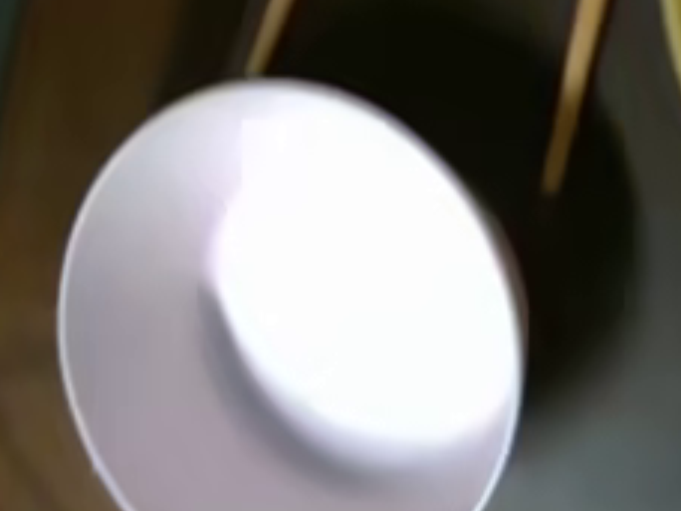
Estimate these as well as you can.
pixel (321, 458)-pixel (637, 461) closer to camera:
pixel (637, 461)
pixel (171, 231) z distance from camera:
259mm
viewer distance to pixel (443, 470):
240mm
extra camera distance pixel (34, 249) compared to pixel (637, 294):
90mm
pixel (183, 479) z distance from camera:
256mm
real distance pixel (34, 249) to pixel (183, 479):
103mm
